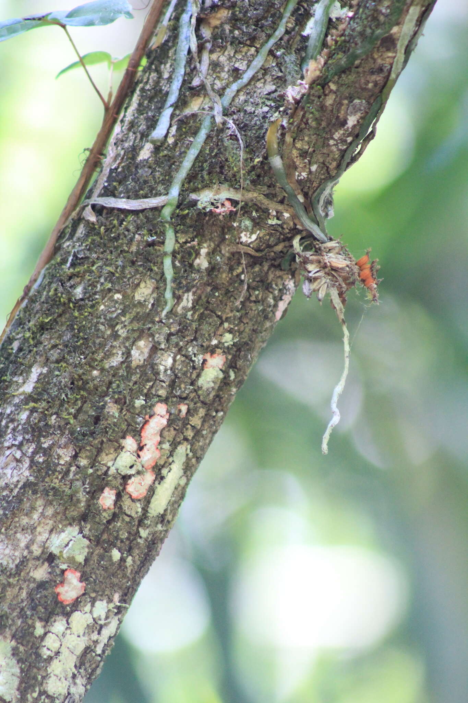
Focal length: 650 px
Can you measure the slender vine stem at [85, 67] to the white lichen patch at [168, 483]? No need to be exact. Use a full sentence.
In the real scene, the slender vine stem at [85, 67] and the white lichen patch at [168, 483] are separated by 7 inches, point to point.
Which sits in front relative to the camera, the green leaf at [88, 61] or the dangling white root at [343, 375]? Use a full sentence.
Between the green leaf at [88, 61] and the dangling white root at [343, 375], the lens is nearest to the dangling white root.
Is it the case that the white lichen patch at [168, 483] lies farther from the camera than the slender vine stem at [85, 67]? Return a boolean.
False
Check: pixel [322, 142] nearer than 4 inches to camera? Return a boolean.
False
